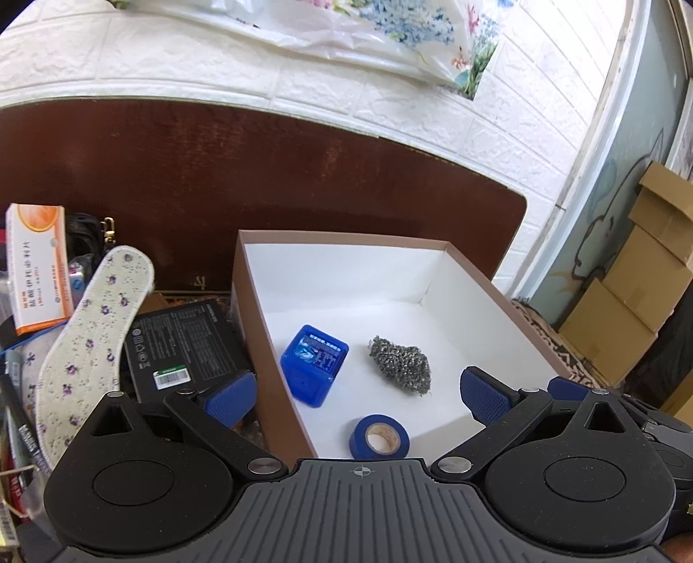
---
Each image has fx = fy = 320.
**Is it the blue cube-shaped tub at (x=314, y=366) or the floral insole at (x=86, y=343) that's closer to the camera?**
floral insole

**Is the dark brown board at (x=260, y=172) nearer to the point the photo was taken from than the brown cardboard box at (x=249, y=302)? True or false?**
False.

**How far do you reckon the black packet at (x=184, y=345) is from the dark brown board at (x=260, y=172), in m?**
0.196

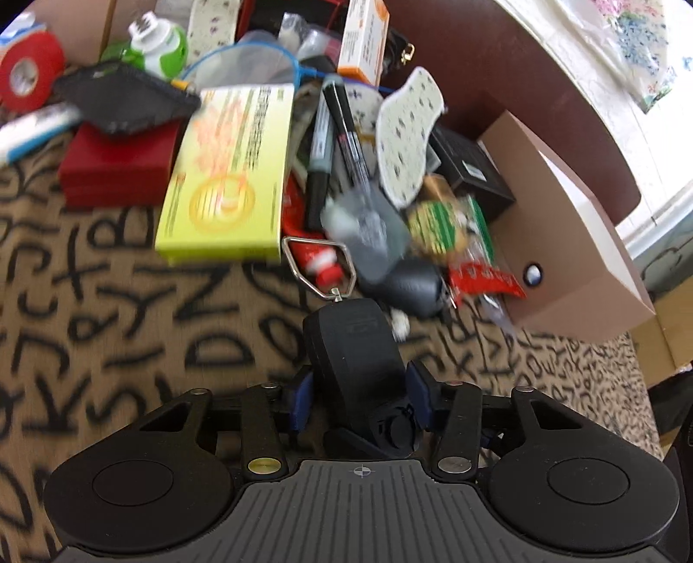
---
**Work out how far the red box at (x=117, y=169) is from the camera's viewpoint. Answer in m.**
0.127

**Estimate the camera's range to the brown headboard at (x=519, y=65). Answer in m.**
0.327

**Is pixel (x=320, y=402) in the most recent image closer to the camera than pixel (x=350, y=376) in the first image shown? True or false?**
True.

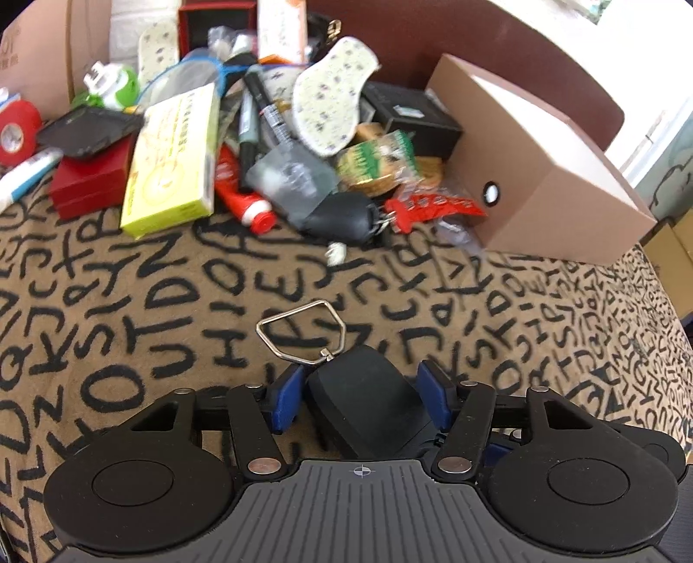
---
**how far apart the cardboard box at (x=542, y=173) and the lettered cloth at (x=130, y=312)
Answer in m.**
0.320

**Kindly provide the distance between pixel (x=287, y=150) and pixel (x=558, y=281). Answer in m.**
0.319

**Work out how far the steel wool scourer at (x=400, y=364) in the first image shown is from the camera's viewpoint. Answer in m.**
0.363

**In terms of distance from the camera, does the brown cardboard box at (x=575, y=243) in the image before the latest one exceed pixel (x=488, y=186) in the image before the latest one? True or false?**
False.

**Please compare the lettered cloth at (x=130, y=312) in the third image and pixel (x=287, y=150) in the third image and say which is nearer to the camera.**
lettered cloth at (x=130, y=312) in the third image

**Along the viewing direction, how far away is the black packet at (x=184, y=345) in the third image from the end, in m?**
0.246

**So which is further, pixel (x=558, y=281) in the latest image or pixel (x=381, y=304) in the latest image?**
pixel (x=558, y=281) in the latest image

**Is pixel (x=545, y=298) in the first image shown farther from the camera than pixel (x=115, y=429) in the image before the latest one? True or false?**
True.

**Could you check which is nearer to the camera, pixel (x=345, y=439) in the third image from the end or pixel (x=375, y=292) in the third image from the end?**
pixel (x=345, y=439) in the third image from the end

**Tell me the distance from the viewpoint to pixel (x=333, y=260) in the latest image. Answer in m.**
0.224

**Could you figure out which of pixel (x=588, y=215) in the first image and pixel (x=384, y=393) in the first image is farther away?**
pixel (x=588, y=215) in the first image

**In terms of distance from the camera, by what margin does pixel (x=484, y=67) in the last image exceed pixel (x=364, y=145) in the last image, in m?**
0.143

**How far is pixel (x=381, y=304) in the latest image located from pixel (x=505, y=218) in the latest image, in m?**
0.157

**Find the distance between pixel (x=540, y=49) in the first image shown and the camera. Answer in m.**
0.381

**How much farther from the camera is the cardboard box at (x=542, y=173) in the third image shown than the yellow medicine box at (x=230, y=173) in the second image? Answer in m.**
0.073

